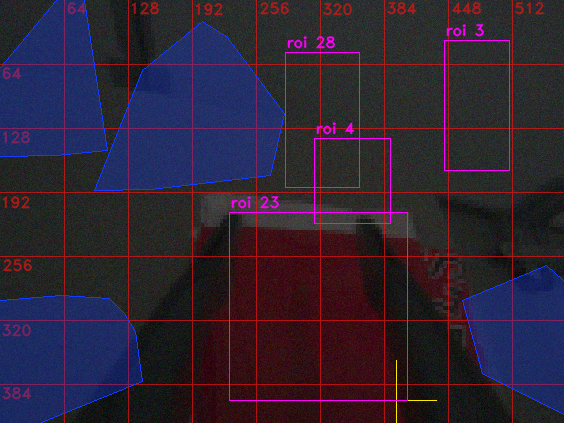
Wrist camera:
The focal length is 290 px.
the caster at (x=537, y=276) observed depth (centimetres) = 72.3
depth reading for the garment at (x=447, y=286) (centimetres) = 21.6
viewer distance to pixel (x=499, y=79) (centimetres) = 51.7
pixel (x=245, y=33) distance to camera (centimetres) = 49.2
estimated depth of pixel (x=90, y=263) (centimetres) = 19.0
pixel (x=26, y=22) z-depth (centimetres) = 49.5
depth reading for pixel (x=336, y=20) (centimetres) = 46.3
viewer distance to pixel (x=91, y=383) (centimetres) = 15.6
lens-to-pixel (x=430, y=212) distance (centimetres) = 30.5
